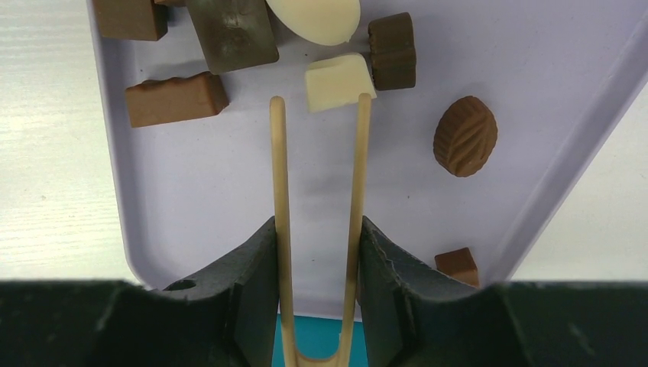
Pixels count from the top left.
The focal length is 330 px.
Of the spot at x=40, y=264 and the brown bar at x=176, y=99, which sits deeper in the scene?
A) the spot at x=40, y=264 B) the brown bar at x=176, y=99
A)
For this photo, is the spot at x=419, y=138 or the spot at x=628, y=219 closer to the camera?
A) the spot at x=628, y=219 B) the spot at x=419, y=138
B)
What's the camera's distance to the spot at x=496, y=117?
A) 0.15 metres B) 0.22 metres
A)
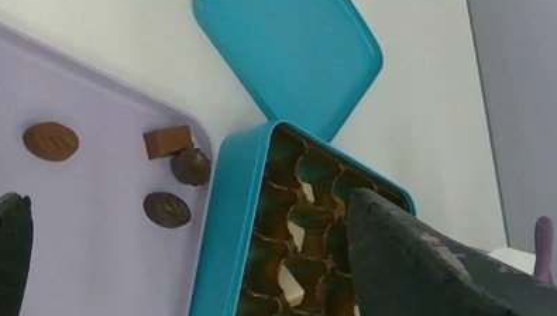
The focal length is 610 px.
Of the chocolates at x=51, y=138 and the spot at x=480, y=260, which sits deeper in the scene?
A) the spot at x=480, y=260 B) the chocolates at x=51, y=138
B)
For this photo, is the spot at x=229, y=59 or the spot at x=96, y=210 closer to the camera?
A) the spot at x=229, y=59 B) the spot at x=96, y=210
B)
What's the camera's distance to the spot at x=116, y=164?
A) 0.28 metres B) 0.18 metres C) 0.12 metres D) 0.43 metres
D)
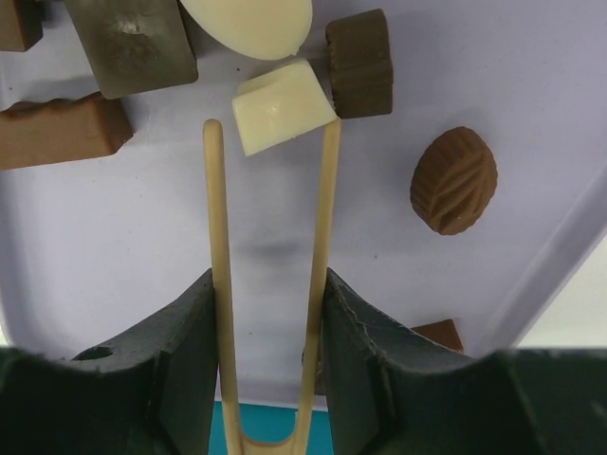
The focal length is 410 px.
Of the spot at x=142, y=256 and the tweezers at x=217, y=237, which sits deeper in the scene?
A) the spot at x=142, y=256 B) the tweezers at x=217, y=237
A)
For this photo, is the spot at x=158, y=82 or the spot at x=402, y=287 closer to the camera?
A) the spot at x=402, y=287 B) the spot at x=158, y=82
B)
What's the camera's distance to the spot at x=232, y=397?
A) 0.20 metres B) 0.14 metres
B)
